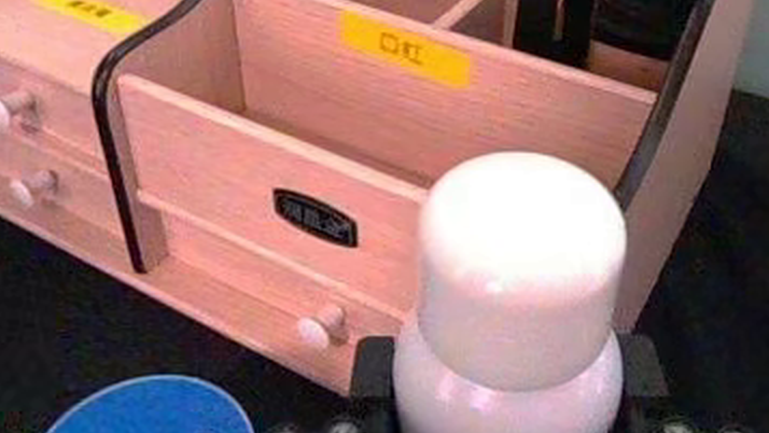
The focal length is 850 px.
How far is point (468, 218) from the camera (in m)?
0.132
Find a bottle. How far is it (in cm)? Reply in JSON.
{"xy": [505, 358], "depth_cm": 13.2}
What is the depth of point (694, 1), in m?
0.253
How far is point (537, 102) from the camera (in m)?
0.263
